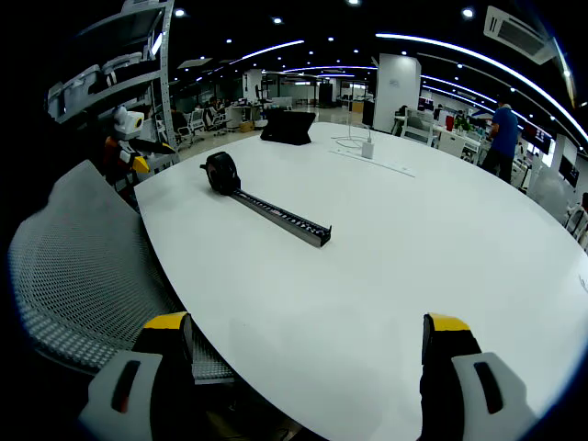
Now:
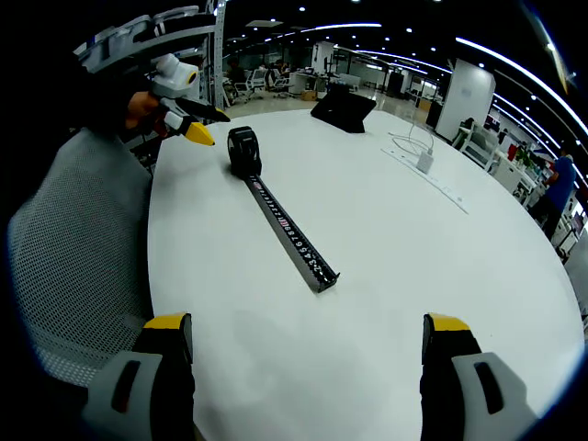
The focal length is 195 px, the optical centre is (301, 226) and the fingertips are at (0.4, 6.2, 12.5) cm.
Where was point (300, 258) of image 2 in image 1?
[298, 229]
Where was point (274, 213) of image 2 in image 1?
[265, 209]
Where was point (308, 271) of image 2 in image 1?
[307, 235]
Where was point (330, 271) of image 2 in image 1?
[323, 229]
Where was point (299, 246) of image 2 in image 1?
[294, 222]
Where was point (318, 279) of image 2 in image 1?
[318, 237]
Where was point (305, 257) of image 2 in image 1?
[302, 227]
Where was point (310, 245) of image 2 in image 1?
[302, 219]
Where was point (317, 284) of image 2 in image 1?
[317, 240]
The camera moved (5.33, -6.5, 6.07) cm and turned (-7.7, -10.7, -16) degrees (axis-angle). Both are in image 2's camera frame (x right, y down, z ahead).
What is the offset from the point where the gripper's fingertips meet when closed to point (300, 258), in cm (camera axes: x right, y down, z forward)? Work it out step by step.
Match in image 1: (298, 229)
Lens distortion: small
Corrected for the turn = (298, 229) rotated by (7.7, 10.7, 16) degrees = (337, 207)
Disparity in y = 207 - 258 = -51 px
Pixels from centre = 207 - 226 = -19 px
Depth = (focal length × move down - pixels from centre × move ahead) / disparity = (195 × (-6.5) - (-19) × 6.07) / (-51) = (-1267.5 - (-115.33)) / (-51) = -1152.17 / (-51) = 22.6 cm
Right of the camera = (x - centre x) × depth / focal length = (300 - 301) × 22.6 / 195 = -0.1 cm
Down from the camera = (y - centre y) × depth / focal length = (258 - 226) × 22.6 / 195 = 3.7 cm
Offset = (right, down, depth) - fingertips = (-0.1, 3.7, 22.6) - (0.4, 6.2, 12.5) = (-0.5, -2.5, 10.1) cm
Between the fingers? no
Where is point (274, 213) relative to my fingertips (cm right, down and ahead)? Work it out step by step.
Match in image 1: (265, 209)
Lens distortion: small
Corrected for the turn = (265, 209) rotated by (7.7, 10.7, 16) degrees = (311, 178)
Disparity in x = 311 - 274 = 37 px
Pixels from centre = 311 - 301 = 10 px
Depth = (focal length × move right - pixels from centre × move ahead) / disparity = (195 × 5.33 - 10 × 6.07) / 37 = (1039.35 - 60.7) / 37 = 978.65 / 37 = 26.4 cm
Right of the camera = (x - centre x) × depth / focal length = (274 - 301) × 26.4 / 195 = -3.7 cm
Down from the camera = (y - centre y) × depth / focal length = (213 - 226) × 26.4 / 195 = -1.8 cm
Offset = (right, down, depth) - fingertips = (-3.7, -1.8, 26.4) - (0.4, 6.2, 12.5) = (-4.1, -8.0, 13.9) cm
Between the fingers? no
